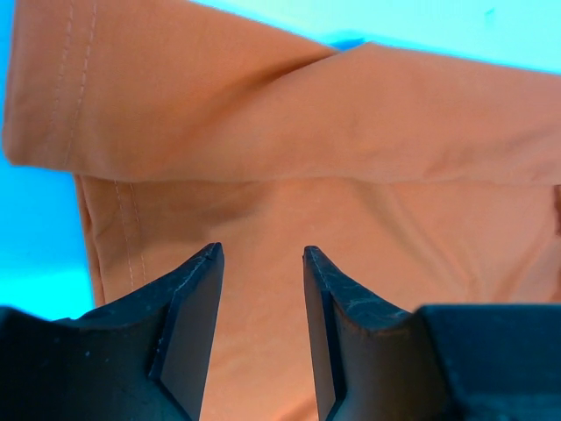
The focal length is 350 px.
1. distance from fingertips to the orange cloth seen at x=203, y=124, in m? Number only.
0.058
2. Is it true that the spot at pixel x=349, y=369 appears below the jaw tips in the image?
yes
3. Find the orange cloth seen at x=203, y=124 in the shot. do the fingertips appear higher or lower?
lower
